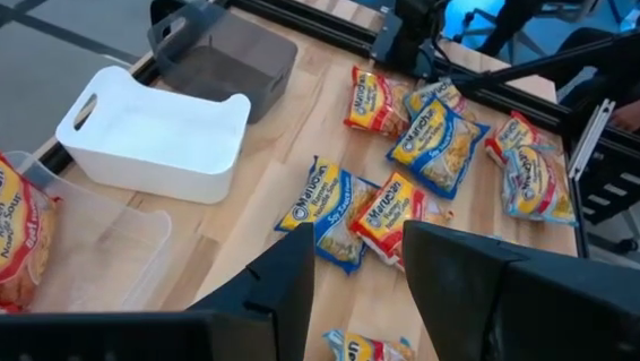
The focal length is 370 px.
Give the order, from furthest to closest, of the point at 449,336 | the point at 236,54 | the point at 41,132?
the point at 41,132 → the point at 236,54 → the point at 449,336

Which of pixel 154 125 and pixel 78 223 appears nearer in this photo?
pixel 78 223

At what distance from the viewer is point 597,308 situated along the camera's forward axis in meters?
0.04

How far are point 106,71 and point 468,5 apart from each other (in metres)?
2.73

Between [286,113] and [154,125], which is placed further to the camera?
[286,113]

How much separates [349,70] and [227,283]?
0.69 m

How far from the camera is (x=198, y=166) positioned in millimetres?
504

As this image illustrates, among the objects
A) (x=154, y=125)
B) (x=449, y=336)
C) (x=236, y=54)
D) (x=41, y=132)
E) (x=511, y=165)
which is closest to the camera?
(x=449, y=336)

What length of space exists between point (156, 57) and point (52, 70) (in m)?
1.38

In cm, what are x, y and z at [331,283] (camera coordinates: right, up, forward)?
(1.5, -12.8, 45.7)

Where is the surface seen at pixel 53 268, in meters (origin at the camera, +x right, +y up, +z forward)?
(-0.289, -0.096, 0.398)

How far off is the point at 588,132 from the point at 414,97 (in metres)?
0.34

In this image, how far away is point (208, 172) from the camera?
16.60 inches

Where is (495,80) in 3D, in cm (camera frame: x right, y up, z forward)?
(34.5, 19.5, 70.7)

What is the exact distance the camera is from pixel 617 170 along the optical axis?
0.74m

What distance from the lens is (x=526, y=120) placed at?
684 mm

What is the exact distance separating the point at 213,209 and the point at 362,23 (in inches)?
22.05

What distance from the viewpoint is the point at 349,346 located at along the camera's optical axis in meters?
0.36

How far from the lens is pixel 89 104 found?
457mm

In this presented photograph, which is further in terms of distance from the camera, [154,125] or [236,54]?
[236,54]

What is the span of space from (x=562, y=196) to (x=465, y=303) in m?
0.60

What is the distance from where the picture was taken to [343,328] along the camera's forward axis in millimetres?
428

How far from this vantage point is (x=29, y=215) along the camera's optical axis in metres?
0.36
